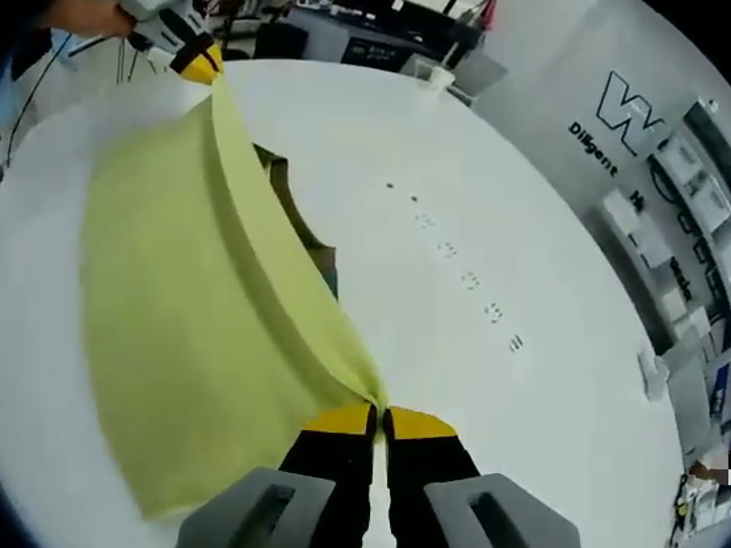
Question: I want to know how far the white table near (491, 173) is from the camera.
A) 25.0 centimetres B) 46.3 centimetres
Answer: B

Question: Judging by depth only, is the garment near (189, 331) nearer to the viewer than the spot at (379, 279)?
A) No B) Yes
Answer: B

Question: How far from the camera would you say the spot at (341, 97) is?
A) 14.9 centimetres B) 42.5 centimetres C) 25.1 centimetres D) 8.8 centimetres
Answer: B

Question: Please determine whether the spot at (176, 311) is closer to the camera than the spot at (184, 197).
A) No B) Yes
Answer: B

Question: i need the depth for the spot at (452, 244)
A) 9.0 centimetres B) 53.9 centimetres C) 16.4 centimetres D) 29.7 centimetres
Answer: D

Question: what is distance between the garment near (189, 331) and the spot at (184, 197)
A) 11.8 centimetres B) 7.2 centimetres C) 4.5 centimetres
Answer: A

Question: Need the farther of the spot at (492, 66) and the spot at (229, 372) from the camera.
A) the spot at (229, 372) B) the spot at (492, 66)
Answer: B

